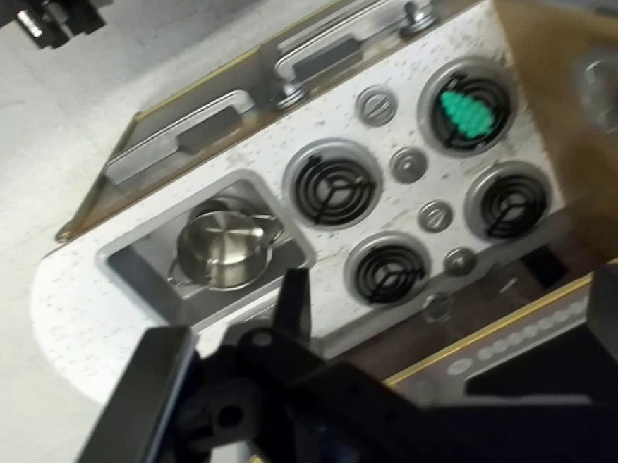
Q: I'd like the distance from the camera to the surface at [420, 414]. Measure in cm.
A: About 8.4 cm
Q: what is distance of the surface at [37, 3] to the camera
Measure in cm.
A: About 41.8 cm
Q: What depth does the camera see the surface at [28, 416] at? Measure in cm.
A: About 160.9 cm
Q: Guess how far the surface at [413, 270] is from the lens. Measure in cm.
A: About 76.4 cm
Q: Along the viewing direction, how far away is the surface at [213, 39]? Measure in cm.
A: About 114.3 cm
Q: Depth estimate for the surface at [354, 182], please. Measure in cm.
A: About 68.9 cm
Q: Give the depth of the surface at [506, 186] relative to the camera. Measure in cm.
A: About 70.8 cm
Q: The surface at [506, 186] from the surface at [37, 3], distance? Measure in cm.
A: About 57.6 cm
